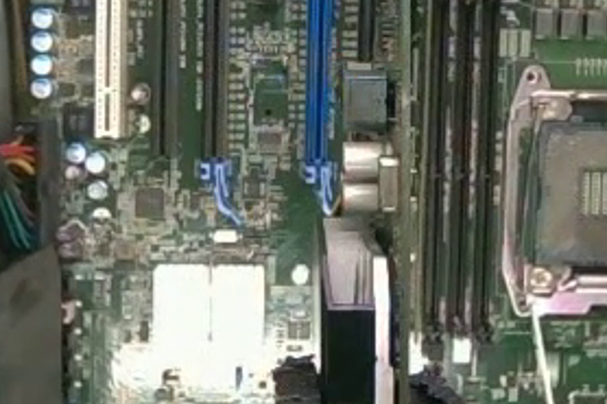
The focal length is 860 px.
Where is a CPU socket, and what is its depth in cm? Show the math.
Pixel: (597, 156)
Endpoints: (591, 311), (598, 91)
Size in pixels = √((598 − 591)² + (311 − 91)²) = 220 px
Actual size ≈ 9.0 cm
Depth = focal length × actual size / size in pixels = 860 × 9.0 / 220 = 35.2 cm
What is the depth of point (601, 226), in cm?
35.5
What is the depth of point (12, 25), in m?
0.337
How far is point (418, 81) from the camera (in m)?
0.349
